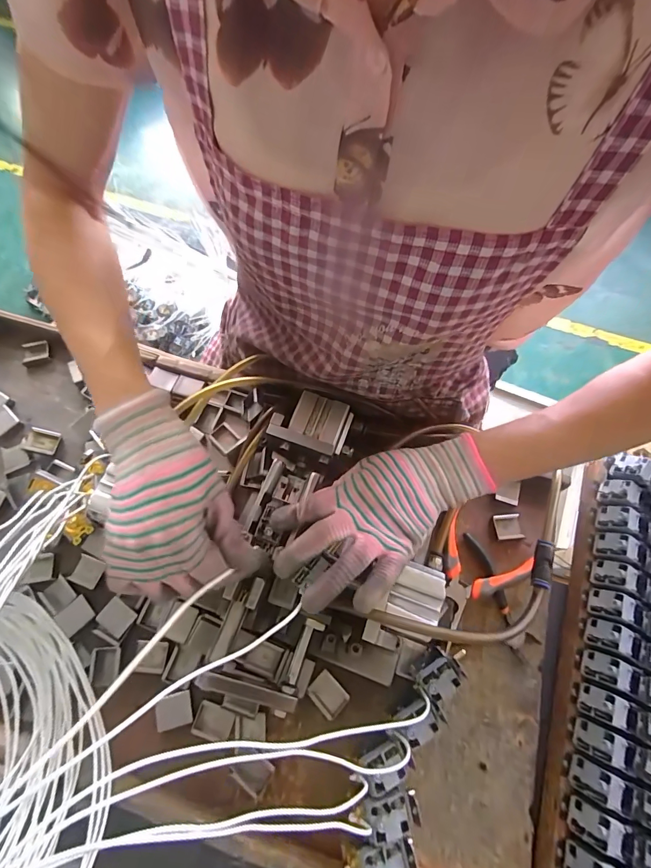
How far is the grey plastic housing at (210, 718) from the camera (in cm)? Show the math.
Edges: (195, 715), (232, 730)
Actual size: about 3.5 cm
Size in pixels = sqrt((232 - 195)^2 + (730 - 715)^2) = 40 px
Focal length: about 400 px
Distance from the camera = focal length * actual size / size in pixels = 400 * 3.5 / 40 = 35.0 cm
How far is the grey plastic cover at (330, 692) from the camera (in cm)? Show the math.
Edges: (314, 679), (341, 711)
Actual size: about 3.9 cm
Size in pixels = sqrt((341 - 314)^2 + (711 - 679)^2) = 42 px
Distance from the camera = focal length * actual size / size in pixels = 400 * 3.9 / 42 = 37.1 cm
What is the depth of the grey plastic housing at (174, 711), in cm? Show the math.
Edges: (188, 689), (159, 733)
Actual size: about 4.6 cm
Size in pixels = sqrt((188 - 159)^2 + (733 - 689)^2) = 53 px
Distance from the camera = focal length * actual size / size in pixels = 400 * 4.6 / 53 = 34.7 cm
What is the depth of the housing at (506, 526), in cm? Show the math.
Edges: (492, 516), (525, 537)
Actual size: about 4.3 cm
Size in pixels = sqrt((525 - 492)^2 + (537 - 516)^2) = 39 px
Distance from the camera = focal length * actual size / size in pixels = 400 * 4.3 / 39 = 44.1 cm
